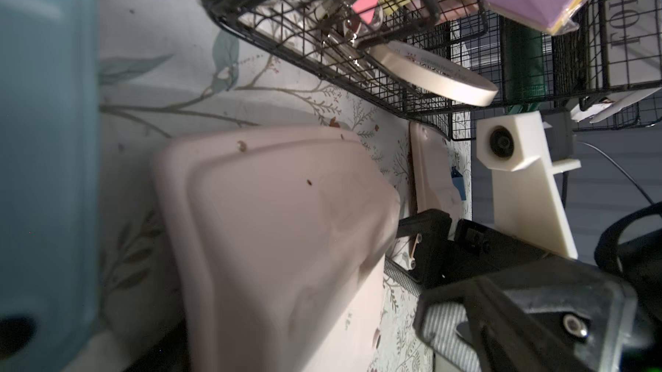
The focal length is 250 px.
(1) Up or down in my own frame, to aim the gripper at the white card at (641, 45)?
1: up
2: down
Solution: 1: up
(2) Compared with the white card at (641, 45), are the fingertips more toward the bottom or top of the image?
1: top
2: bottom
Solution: 2: bottom
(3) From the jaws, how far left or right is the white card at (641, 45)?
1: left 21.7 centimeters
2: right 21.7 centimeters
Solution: 2: right 21.7 centimeters
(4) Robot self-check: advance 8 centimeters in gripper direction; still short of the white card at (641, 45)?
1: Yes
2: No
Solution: 1: Yes
